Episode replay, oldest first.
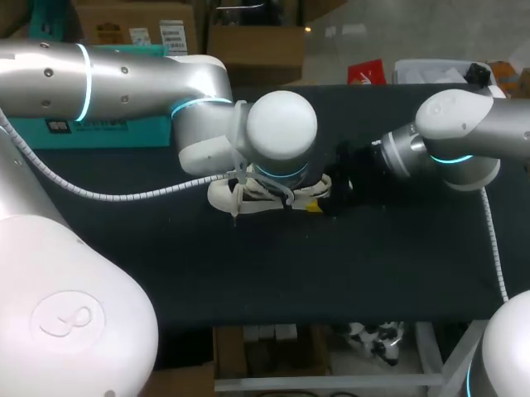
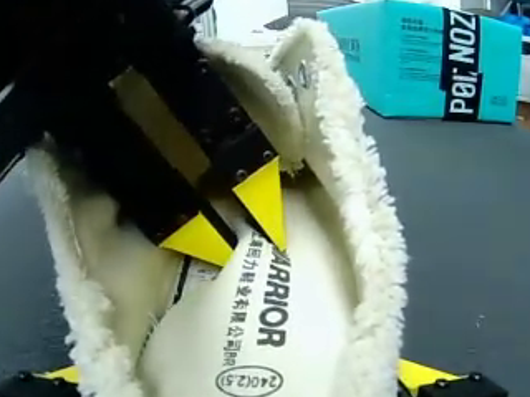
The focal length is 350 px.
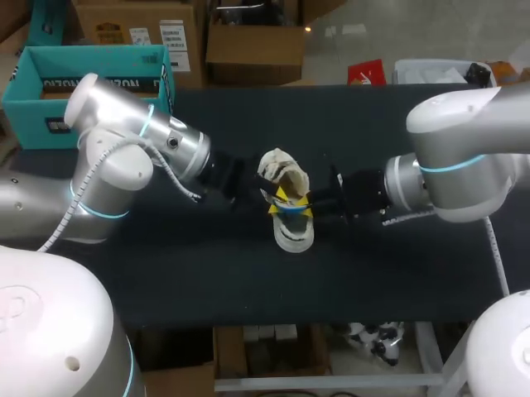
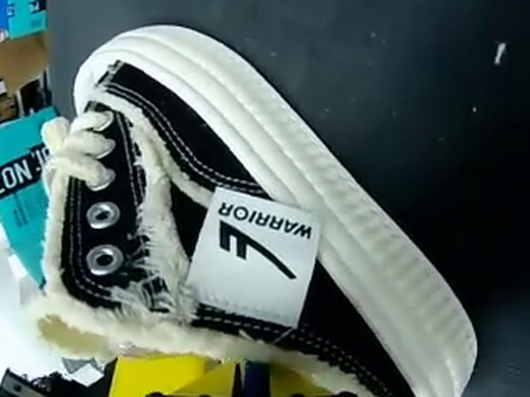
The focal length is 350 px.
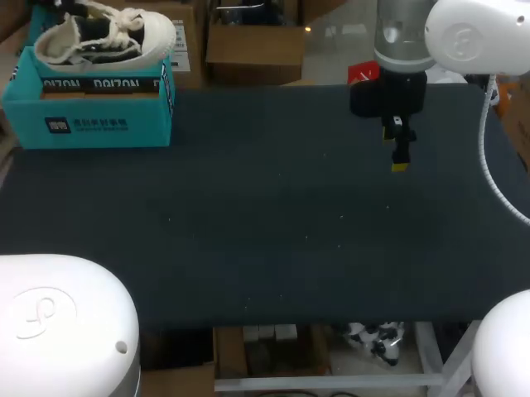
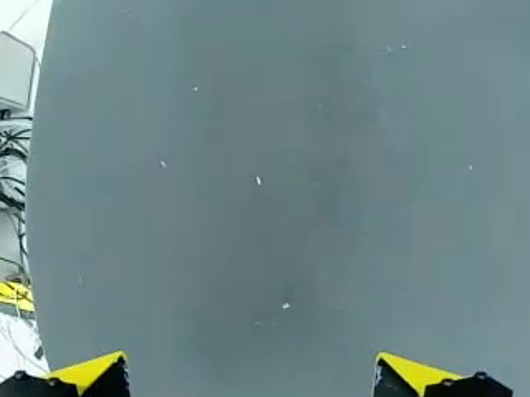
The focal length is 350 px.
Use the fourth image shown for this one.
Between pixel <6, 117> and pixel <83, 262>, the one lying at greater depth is pixel <6, 117>.
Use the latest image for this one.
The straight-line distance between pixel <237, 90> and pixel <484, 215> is 0.250 metres.
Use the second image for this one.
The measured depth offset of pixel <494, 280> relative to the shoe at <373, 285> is 0.067 metres.
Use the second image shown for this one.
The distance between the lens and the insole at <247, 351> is 0.083 metres.
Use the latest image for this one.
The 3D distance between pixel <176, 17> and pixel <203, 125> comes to 0.111 metres.
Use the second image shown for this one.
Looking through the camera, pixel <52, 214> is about 0.087 metres away.
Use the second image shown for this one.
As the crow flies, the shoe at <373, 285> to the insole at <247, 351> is 0.036 metres.
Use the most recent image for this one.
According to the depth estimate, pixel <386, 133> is 0.280 metres from the camera.
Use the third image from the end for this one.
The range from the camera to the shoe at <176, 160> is 0.124 metres.
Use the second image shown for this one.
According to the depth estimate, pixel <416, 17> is 0.335 metres from the camera.
